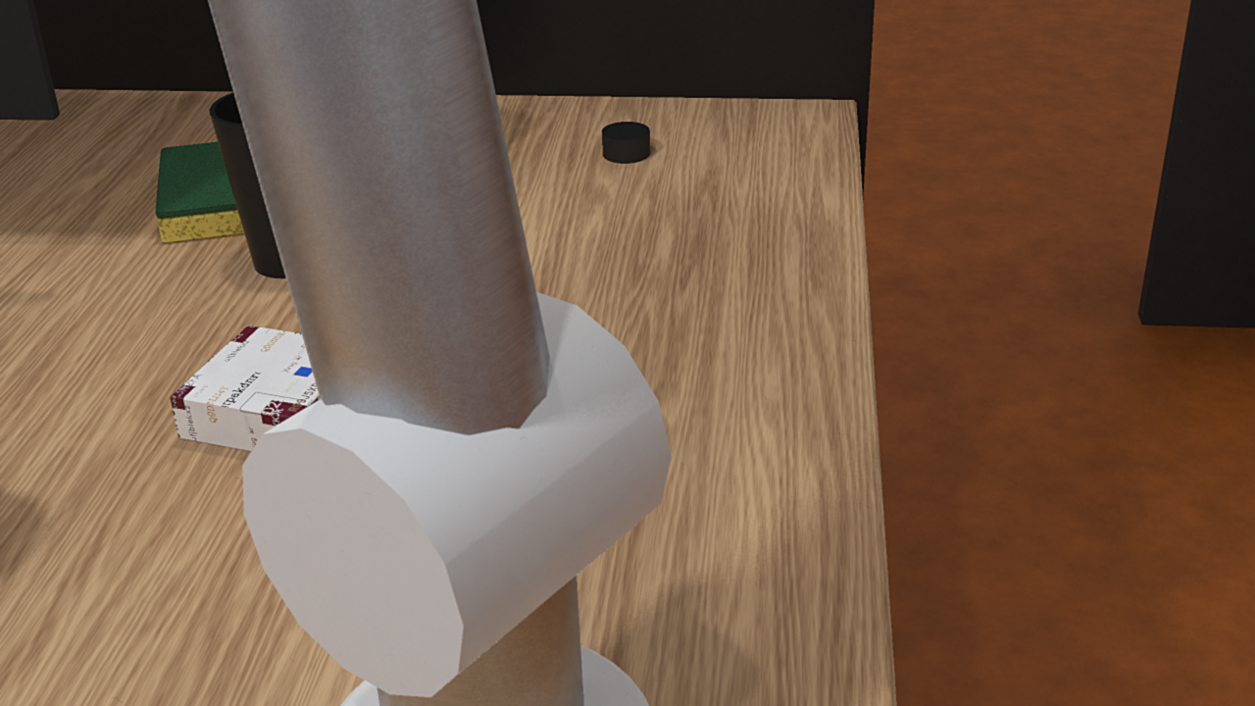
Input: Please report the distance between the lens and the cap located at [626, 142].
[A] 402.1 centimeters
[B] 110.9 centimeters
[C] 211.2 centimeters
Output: [B]
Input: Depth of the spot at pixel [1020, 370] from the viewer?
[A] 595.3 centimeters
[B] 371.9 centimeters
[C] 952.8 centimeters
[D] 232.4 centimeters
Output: [D]
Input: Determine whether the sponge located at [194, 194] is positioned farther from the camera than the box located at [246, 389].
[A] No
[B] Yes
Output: [B]
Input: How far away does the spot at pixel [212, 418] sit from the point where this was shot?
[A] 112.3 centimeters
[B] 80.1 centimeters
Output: [B]
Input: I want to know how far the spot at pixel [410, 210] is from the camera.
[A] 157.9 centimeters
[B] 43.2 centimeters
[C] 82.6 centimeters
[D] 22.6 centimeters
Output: [B]
